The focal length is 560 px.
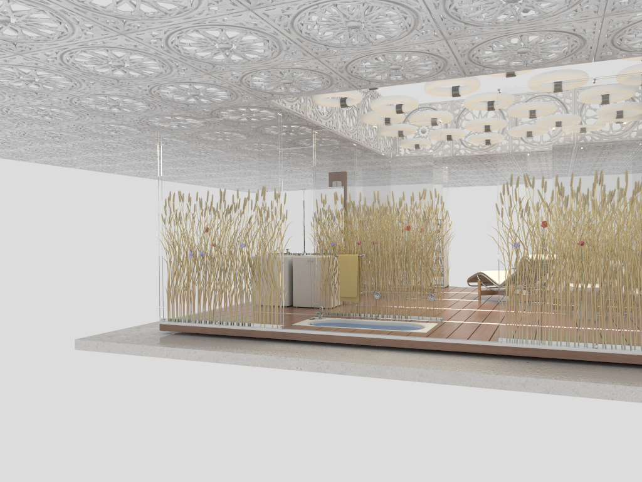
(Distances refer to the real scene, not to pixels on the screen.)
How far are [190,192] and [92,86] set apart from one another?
171 cm

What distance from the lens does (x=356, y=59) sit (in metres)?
5.30

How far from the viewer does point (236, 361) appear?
20.1ft

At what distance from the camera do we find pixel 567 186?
5.43 m

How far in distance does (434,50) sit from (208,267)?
3.79 meters

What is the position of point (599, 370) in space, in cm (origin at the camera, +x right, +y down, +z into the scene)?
(259, 121, 519)

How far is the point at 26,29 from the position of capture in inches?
176

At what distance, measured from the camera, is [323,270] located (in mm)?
7805

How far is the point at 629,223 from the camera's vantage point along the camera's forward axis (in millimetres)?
5228

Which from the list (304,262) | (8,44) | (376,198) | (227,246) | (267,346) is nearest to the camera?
(8,44)

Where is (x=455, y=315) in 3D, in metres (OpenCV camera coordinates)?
(1.85, 1.03, 7.66)

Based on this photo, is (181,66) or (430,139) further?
(430,139)

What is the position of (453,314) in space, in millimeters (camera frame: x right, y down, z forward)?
(1872, 1031, 7847)

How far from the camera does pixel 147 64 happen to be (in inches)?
214

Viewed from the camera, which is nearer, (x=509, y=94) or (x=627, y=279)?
(x=627, y=279)

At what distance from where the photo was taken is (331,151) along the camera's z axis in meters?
7.74

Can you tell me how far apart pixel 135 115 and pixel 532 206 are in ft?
17.4

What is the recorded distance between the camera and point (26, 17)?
424 centimetres

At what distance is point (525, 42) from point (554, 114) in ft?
3.00

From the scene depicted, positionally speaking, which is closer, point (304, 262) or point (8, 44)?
point (8, 44)

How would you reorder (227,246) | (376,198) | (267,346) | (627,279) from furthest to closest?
(376,198), (227,246), (267,346), (627,279)

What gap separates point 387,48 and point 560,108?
1.86 meters

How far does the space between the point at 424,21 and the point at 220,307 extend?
4.22m
